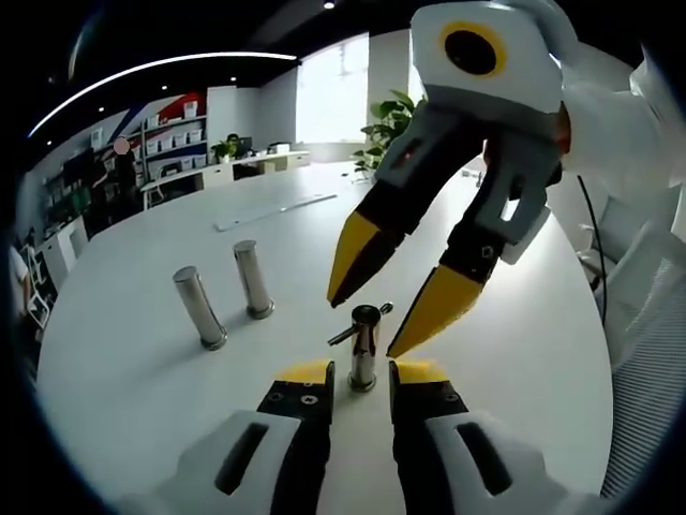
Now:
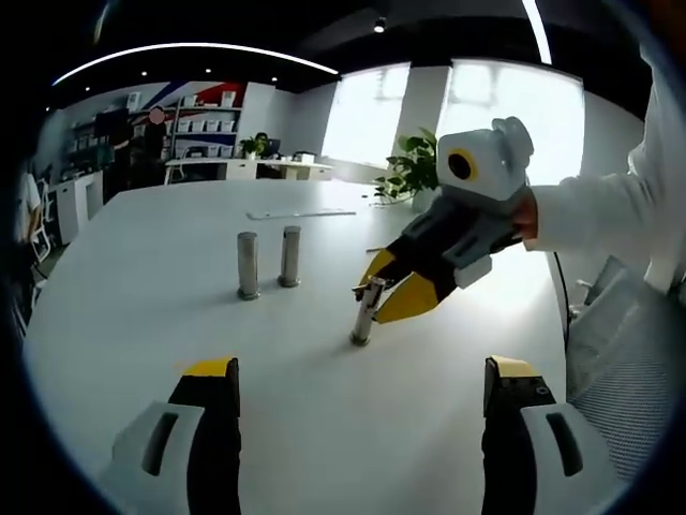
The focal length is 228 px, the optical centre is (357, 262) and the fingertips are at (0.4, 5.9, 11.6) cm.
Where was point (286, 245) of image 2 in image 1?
[242, 267]
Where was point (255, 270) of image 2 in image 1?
[209, 311]
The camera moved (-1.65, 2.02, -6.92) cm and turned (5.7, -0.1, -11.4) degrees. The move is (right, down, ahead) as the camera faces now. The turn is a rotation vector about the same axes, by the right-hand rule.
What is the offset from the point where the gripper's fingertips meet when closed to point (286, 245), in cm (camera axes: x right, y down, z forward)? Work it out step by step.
Match in image 1: (242, 267)
Lens distortion: too large to triangulate
Depth ≈ 22.8 cm
Right of the camera ≈ -7.3 cm
Down from the camera ≈ -1.8 cm
Offset = (right, down, depth) − fingertips = (-7.3, -1.8, 22.8) − (0.4, 5.9, 11.6) = (-7.7, -7.7, 11.2) cm
Between the fingers? no
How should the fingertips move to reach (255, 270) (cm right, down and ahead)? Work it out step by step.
Match in image 1: (209, 311)
Lens distortion: too large to triangulate
Depth ≈ 20.4 cm
Right of the camera ≈ -9.8 cm
Down from the camera ≈ 0.8 cm
Offset = (right, down, depth) − fingertips = (-9.8, 0.8, 20.4) − (0.4, 5.9, 11.6) = (-10.2, -5.1, 8.8) cm
Between the fingers? no
